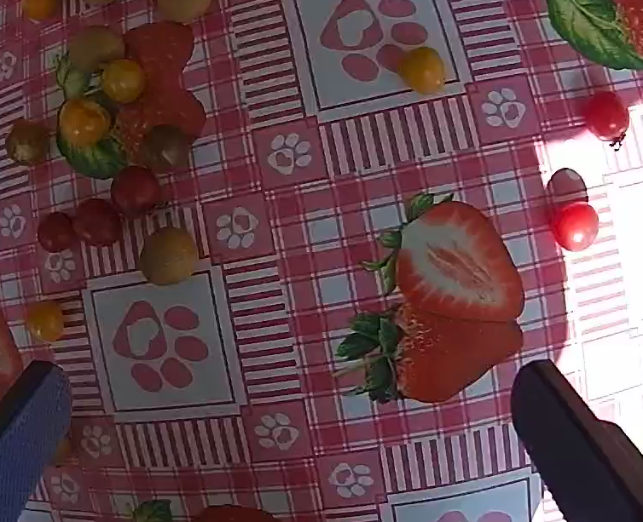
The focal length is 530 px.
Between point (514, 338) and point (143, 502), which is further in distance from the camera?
point (143, 502)

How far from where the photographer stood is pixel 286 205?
227mm

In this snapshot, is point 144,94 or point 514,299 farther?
point 144,94

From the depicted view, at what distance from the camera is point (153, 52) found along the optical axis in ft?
0.78

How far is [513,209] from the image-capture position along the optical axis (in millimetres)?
215

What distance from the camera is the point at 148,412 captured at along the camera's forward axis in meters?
0.24

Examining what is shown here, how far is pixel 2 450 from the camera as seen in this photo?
0.07 meters

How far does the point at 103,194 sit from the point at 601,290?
23.8cm

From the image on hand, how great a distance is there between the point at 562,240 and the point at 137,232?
0.625ft

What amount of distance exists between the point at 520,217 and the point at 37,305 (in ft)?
0.76

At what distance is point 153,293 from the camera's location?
23.6 cm

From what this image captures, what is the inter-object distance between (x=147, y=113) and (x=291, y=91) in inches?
2.81

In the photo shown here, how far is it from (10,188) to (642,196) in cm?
31.9

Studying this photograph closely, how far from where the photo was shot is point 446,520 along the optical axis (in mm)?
219

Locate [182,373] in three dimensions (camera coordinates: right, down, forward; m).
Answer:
(-0.064, 0.053, 0.235)

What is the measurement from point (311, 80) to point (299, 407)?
146mm

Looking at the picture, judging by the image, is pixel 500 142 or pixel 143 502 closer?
pixel 500 142

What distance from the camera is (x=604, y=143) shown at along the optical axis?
208mm

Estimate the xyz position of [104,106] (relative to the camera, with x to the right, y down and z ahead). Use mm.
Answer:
(-109, -77, 239)

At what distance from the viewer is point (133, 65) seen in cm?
22.4

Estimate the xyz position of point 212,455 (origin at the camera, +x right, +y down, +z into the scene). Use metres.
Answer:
(-0.050, 0.093, 0.234)
